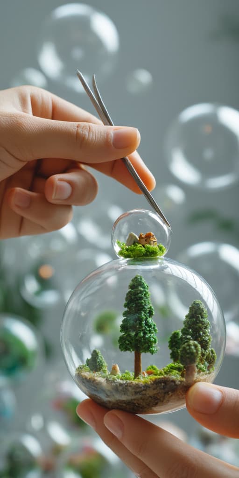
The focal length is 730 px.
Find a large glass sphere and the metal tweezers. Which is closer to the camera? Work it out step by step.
Large glass sphere: pixel (142, 333), depth ≈ 31.6 cm
Metal tweezers: pixel (108, 121), depth ≈ 37.0 cm
Depths: 31.6 < 37.0
Closer to the camera: large glass sphere
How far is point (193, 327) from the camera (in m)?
0.319
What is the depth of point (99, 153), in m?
0.369
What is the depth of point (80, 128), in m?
0.364
